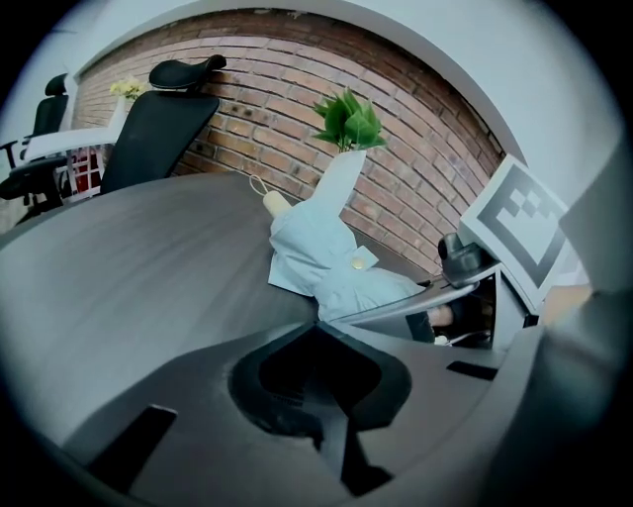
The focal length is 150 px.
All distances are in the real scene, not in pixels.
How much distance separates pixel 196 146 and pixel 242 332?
0.726 metres

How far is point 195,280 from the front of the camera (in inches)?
4.85

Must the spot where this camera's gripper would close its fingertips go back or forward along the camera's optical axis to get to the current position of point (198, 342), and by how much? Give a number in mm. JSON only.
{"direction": "back", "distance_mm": 24}

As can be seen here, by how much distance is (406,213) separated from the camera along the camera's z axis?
20.45 inches

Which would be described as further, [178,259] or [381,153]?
[381,153]

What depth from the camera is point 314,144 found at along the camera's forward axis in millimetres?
436

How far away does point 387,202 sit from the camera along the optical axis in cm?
50.9

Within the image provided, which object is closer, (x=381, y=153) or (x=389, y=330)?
(x=389, y=330)

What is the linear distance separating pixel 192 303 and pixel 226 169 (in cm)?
57.5

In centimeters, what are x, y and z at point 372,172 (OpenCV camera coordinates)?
(19.2, -26.9, 46.5)

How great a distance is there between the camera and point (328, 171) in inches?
10.77

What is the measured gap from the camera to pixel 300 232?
14.5cm

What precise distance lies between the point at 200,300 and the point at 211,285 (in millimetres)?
21

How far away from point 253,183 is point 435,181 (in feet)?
2.161

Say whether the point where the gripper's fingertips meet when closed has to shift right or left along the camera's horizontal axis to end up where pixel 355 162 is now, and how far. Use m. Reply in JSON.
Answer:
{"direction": "right", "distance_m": 0.068}

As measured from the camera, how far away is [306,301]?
0.174 meters

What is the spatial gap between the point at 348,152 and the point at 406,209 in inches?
15.32

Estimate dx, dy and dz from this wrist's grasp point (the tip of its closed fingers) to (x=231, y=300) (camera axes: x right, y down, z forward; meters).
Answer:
(-0.091, -0.004, 0.021)

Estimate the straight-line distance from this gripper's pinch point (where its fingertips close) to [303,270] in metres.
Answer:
0.055

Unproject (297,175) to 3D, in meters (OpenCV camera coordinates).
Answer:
(-0.068, -0.263, 0.490)

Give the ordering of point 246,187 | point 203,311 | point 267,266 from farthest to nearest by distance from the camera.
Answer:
point 246,187
point 267,266
point 203,311

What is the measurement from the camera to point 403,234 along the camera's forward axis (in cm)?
56.0

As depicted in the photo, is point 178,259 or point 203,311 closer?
point 203,311

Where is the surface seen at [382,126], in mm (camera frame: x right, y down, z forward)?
(218, -413, 387)

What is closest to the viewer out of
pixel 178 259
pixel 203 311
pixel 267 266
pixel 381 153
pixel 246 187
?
pixel 203 311

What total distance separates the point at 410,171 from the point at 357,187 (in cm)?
20.8

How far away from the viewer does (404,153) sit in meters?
0.421
